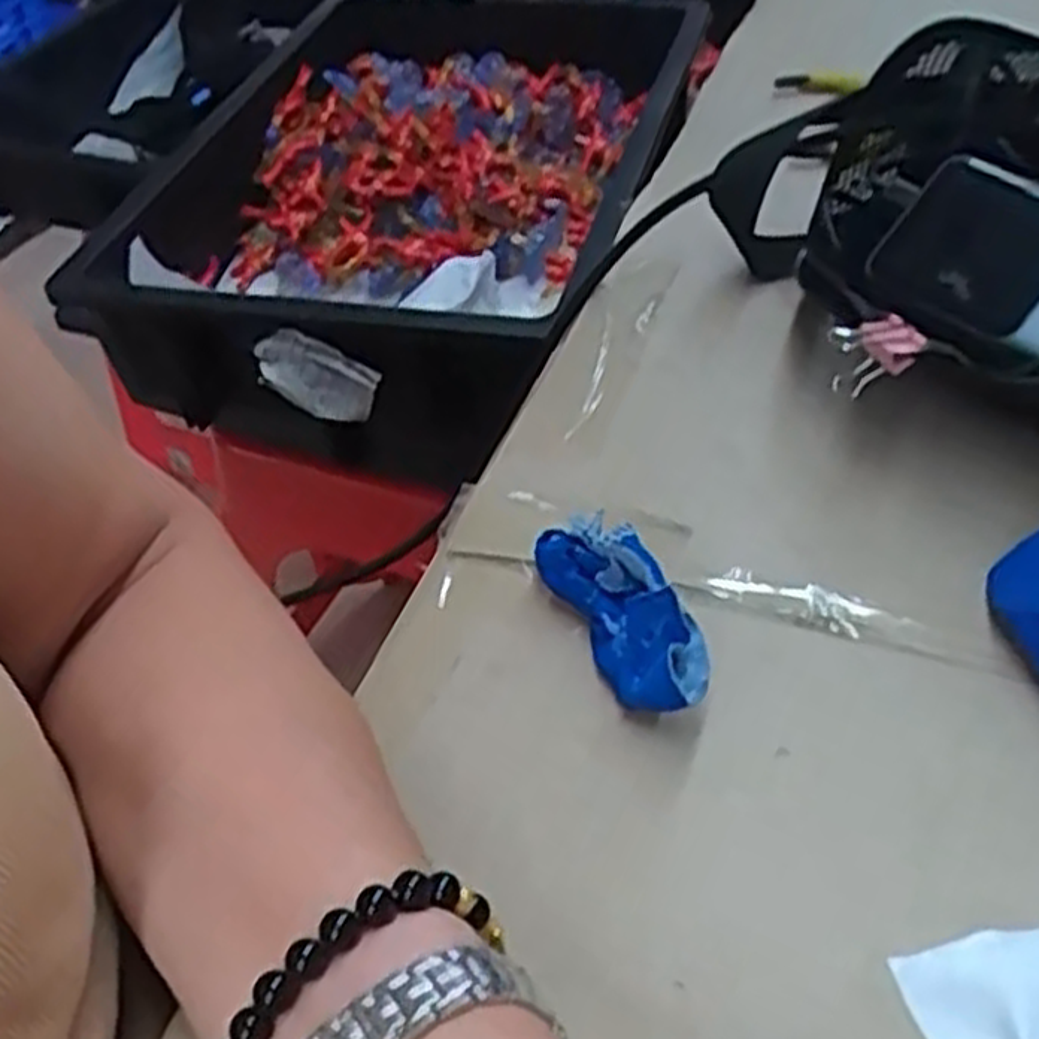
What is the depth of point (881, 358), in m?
0.323
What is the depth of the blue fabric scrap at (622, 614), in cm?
30.9
